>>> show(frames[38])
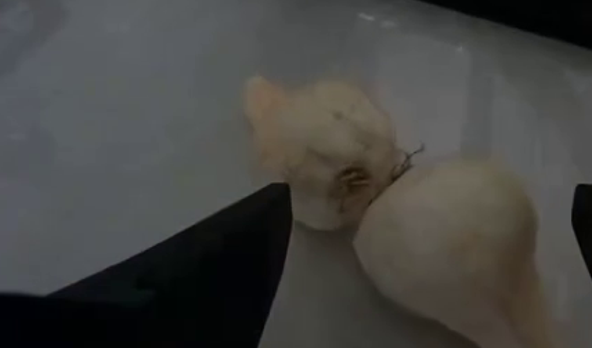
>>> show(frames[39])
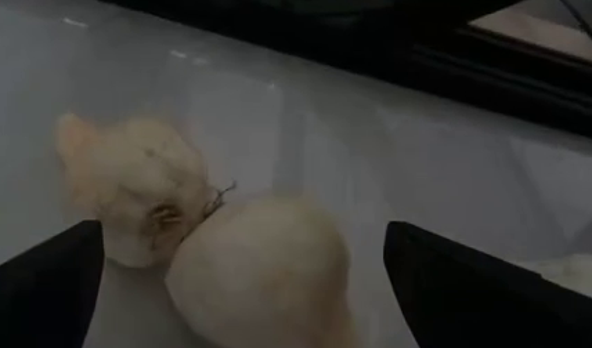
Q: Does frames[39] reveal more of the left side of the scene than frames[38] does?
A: no
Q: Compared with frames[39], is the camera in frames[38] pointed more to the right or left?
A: left
